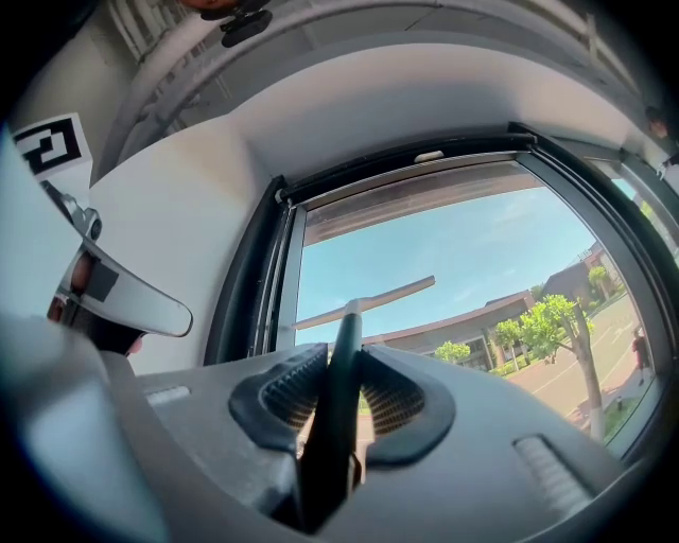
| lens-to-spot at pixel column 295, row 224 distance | 386 millimeters. |
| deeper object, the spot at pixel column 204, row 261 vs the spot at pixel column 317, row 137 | The spot at pixel column 317, row 137. |
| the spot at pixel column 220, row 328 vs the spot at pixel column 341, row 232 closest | The spot at pixel column 220, row 328. |
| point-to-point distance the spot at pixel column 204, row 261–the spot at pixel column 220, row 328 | 115 millimeters. |
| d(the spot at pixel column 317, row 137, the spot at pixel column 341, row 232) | 299 millimeters. |
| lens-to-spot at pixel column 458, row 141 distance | 287 millimeters. |
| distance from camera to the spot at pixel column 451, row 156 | 301 millimeters. |
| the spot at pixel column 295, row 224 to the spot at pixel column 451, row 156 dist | 427 millimeters. |
